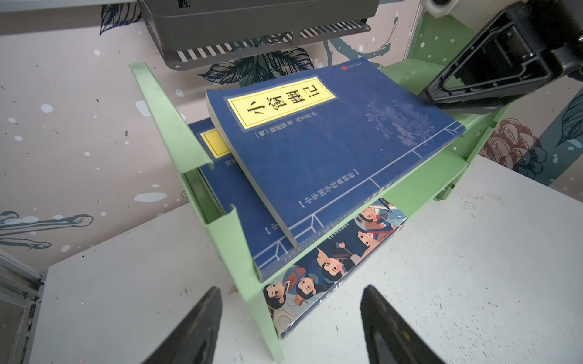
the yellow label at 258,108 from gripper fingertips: 132 mm
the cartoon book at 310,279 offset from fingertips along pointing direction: 110 mm
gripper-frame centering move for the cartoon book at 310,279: 27 mm to the right / 129 mm down
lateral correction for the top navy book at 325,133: right
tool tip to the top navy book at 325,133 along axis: 99 mm
